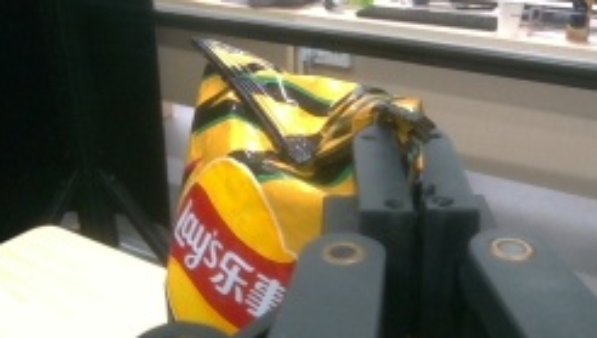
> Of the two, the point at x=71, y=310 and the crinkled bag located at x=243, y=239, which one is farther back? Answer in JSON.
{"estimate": "point at x=71, y=310"}
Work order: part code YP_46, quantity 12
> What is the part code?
YP_46
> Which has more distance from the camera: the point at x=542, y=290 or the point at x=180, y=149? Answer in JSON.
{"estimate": "point at x=180, y=149"}
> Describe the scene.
A dark grey gripper pinches the top of a shiny yellow Lay's bag with black and green stripes. A pale tabletop is at the lower left, with a black upright shape behind it. A counter with assorted items runs along the top of the view.
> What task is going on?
Gripping and holding up a bag
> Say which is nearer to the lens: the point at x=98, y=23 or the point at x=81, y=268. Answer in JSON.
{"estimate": "point at x=81, y=268"}
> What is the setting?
It looks like an indoor workspace or lab, with a cluttered counter in the background.
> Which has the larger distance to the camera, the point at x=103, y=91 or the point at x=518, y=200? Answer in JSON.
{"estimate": "point at x=518, y=200"}
